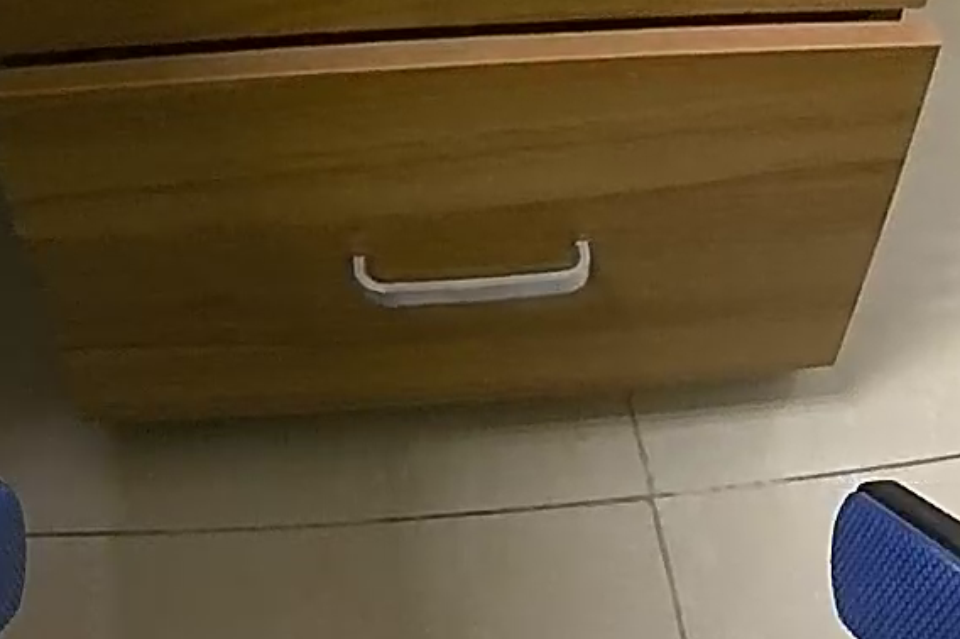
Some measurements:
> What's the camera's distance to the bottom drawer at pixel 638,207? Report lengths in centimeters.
55.6 centimeters
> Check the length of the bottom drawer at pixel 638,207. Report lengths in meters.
0.393 meters
